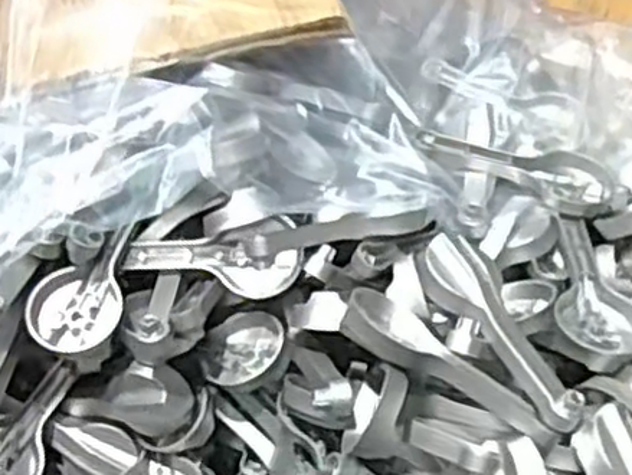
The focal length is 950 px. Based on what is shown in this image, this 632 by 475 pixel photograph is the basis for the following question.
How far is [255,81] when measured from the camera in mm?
669

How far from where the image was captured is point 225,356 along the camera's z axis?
2.059 feet

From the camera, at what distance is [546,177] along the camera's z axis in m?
0.69

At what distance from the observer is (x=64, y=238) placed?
0.58m

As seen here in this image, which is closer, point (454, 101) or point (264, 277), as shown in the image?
point (264, 277)

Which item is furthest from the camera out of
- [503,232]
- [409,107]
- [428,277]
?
[409,107]

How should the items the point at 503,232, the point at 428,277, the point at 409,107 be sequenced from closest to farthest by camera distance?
1. the point at 428,277
2. the point at 503,232
3. the point at 409,107

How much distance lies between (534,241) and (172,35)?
28.8 cm

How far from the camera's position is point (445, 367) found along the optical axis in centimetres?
54.9

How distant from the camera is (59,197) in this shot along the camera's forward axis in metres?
0.57

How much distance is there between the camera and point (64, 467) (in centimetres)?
62.8

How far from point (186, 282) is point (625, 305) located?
0.934 ft

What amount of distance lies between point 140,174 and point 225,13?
0.16 metres

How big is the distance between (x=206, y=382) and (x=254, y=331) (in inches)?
1.79

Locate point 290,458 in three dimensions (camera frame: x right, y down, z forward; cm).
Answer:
(-1.7, 14.1, 60.3)

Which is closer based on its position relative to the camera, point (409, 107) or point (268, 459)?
point (268, 459)

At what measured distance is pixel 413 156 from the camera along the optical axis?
693 mm

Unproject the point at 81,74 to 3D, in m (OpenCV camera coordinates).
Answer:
(-0.158, -0.110, 0.636)

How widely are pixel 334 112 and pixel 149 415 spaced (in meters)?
0.25

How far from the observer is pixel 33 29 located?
630mm

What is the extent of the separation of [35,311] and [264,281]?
0.15 metres

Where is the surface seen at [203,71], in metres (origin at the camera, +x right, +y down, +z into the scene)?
(-0.078, -0.114, 0.656)

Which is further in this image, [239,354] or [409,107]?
[409,107]
